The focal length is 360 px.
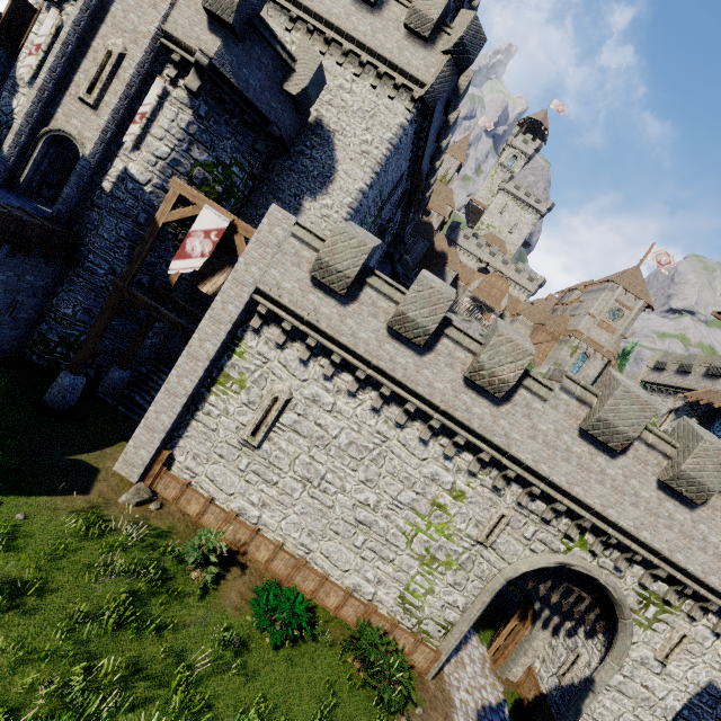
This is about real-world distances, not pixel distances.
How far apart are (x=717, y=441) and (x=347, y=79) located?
21125 mm

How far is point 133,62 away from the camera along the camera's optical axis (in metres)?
13.6

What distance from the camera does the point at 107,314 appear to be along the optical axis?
1346cm

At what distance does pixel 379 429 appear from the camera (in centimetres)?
1261

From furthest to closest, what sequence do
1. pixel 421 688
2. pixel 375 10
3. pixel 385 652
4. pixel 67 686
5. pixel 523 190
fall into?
pixel 523 190, pixel 375 10, pixel 421 688, pixel 385 652, pixel 67 686

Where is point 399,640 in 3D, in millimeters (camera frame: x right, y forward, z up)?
(1394, 12930, -10041)

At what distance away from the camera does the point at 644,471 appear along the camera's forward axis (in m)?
11.7

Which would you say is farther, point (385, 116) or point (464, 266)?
point (464, 266)

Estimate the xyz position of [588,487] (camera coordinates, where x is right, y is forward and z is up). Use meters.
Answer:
(7.47, 11.80, -4.15)

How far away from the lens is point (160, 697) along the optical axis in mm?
7988

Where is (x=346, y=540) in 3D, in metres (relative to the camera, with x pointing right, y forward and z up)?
(-0.51, 12.97, -6.46)

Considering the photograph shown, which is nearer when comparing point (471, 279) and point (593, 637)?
point (593, 637)

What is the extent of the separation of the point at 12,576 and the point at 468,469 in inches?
491

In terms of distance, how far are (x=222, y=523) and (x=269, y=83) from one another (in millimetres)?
17519

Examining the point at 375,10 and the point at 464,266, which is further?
the point at 464,266

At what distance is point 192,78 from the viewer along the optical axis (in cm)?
1377

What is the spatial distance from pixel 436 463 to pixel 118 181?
1660cm

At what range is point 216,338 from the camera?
40.0 feet

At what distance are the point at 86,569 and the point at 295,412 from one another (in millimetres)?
6863

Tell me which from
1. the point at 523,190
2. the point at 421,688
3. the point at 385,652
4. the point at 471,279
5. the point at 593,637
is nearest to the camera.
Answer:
the point at 385,652

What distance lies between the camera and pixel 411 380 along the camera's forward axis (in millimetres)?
11922

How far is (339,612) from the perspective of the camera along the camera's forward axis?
512 inches

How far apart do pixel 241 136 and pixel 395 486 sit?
15846 millimetres
